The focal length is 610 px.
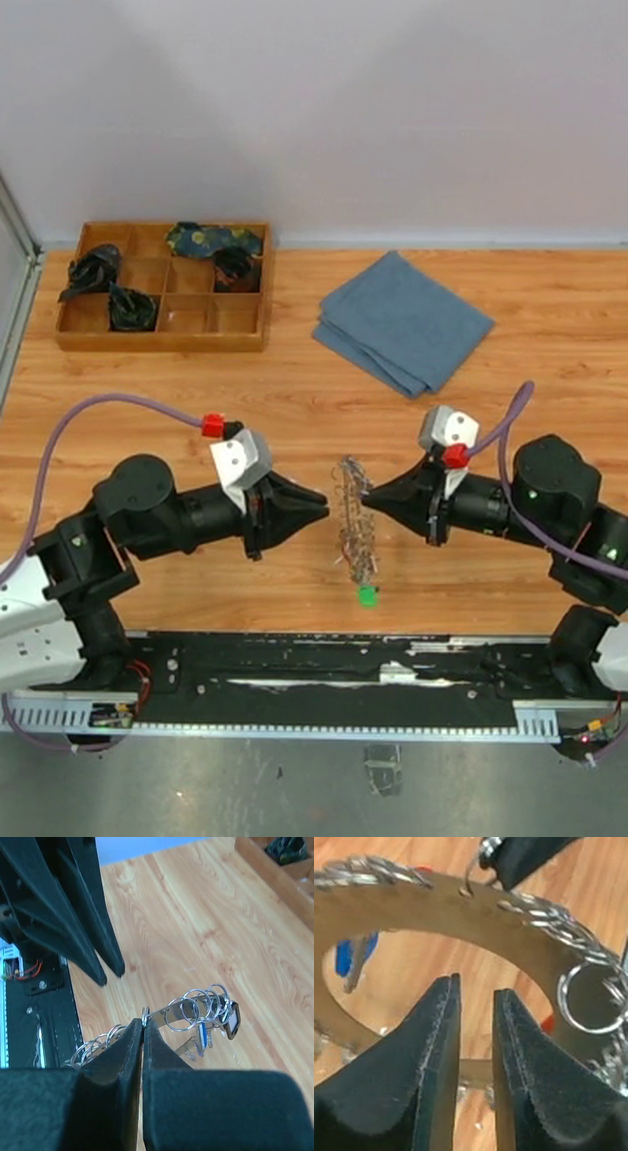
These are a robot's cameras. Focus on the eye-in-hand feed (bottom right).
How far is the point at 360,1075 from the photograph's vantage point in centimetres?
9.0

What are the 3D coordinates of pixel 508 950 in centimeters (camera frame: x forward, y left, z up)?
(18.6, -1.1, 1.4)

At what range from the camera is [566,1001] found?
0.629 feet

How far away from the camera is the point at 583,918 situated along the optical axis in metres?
0.474

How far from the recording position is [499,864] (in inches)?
6.50

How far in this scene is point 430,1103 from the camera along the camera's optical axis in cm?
9.1

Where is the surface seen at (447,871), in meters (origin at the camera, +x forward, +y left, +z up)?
(0.475, 0.018, 0.096)

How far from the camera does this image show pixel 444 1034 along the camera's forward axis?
0.114 metres

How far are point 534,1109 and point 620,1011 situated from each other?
11.8cm

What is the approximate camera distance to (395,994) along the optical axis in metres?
0.419

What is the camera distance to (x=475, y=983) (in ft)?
1.419

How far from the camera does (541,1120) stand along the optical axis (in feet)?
0.227

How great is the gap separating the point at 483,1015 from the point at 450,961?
4.8 cm

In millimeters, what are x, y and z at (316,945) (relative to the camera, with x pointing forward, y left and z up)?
(187, 47, 15)
